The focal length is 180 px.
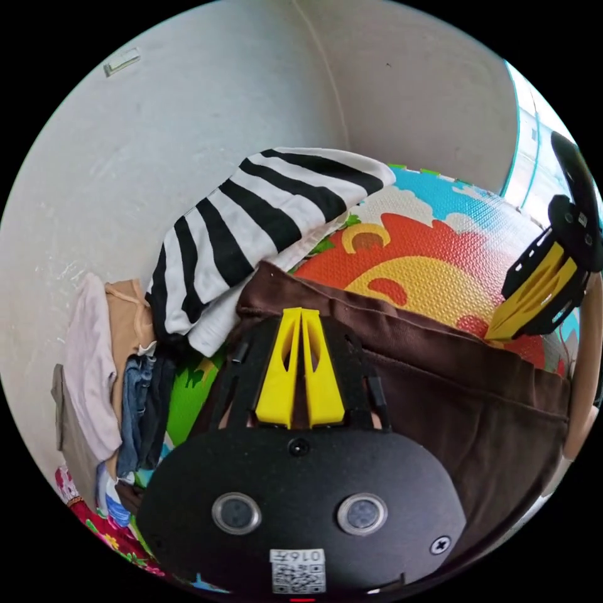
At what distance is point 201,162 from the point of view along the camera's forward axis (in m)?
0.362

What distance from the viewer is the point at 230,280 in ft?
0.603

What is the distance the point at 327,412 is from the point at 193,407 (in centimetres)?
25.4

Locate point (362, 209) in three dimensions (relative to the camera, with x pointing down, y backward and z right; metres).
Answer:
(-0.165, -0.264, 0.101)

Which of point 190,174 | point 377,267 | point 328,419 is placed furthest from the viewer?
point 190,174

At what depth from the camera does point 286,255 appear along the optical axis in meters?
0.215

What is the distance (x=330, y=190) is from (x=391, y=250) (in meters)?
0.113

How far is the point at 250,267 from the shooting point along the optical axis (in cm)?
18.7

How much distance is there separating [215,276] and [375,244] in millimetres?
209

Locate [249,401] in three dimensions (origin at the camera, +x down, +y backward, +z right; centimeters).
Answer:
(3.8, -6.3, -2.1)

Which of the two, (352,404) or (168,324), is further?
(168,324)

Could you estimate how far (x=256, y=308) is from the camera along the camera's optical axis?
0.565 ft

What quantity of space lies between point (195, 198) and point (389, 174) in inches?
19.81

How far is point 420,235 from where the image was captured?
0.206 m

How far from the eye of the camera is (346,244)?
0.244 metres

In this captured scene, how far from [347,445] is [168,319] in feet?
0.744

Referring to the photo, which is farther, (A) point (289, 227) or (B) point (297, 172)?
(B) point (297, 172)

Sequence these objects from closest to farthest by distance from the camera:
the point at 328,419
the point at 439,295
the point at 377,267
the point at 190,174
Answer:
the point at 328,419
the point at 439,295
the point at 377,267
the point at 190,174

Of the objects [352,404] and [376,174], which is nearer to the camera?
[352,404]

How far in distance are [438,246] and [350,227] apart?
13.3cm

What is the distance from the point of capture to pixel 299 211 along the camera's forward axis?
19.1cm

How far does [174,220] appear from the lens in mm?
383

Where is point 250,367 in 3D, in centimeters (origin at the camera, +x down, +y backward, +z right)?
(2.8, -7.8, -2.4)
